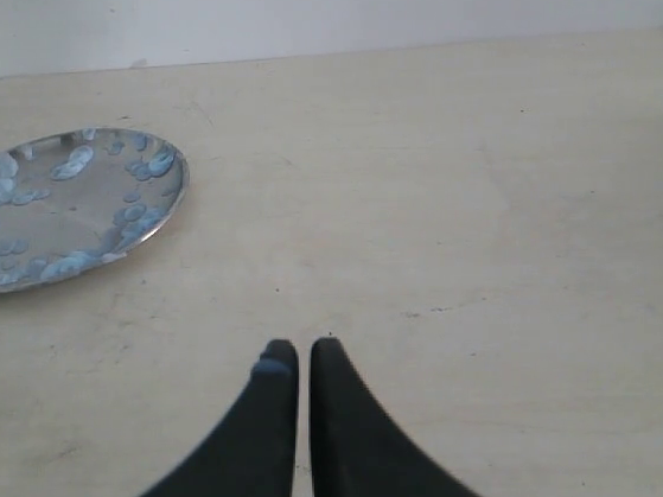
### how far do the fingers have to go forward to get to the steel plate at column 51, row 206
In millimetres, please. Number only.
346

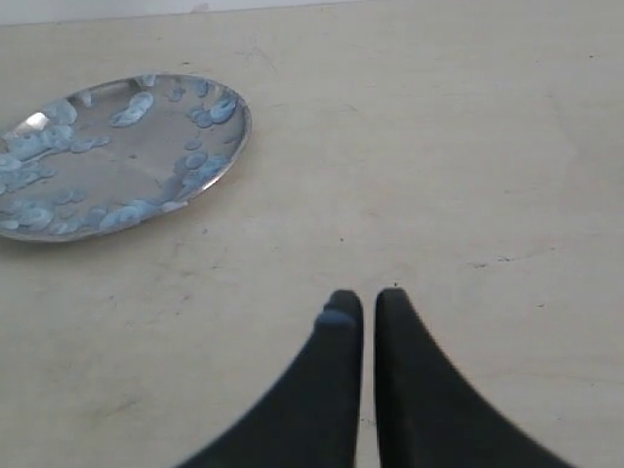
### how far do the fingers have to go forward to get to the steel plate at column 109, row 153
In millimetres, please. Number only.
348

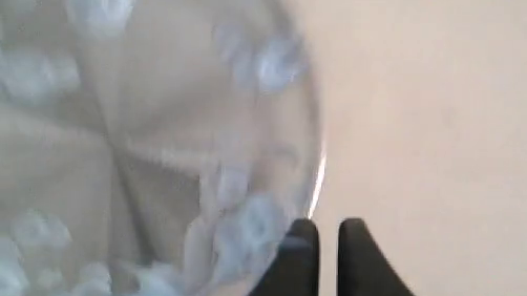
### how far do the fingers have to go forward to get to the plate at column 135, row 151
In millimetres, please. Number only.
127

